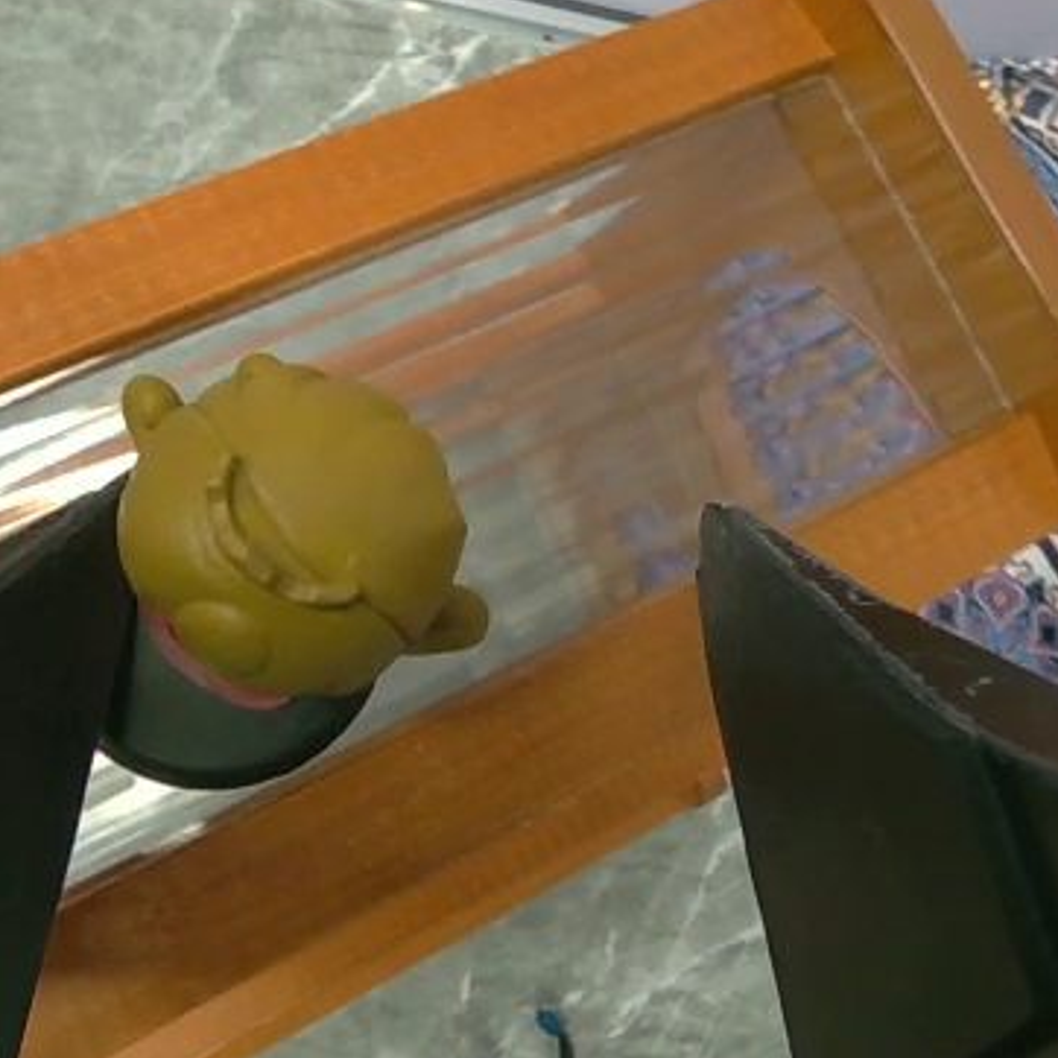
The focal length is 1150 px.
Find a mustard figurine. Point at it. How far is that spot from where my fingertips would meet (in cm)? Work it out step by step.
Where the fingertips would meet: at (415, 526), depth ≈ 14.9 cm
Mustard figurine: at (293, 521), depth ≈ 12.3 cm
Ahead = object depth - fingertip depth = 12.3 - 14.9 = -2.6 cm
Right of the fingertips ≈ -1.2 cm
Down from the fingertips ≈ -0.4 cm
Total distance = √(ahead² + right² + down²) = √((-2.6)² + (-1.2)² + (-0.4)²) = 2.9 cm
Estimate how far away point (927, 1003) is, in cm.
7.7
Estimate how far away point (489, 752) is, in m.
0.16
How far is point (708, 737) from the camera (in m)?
0.17
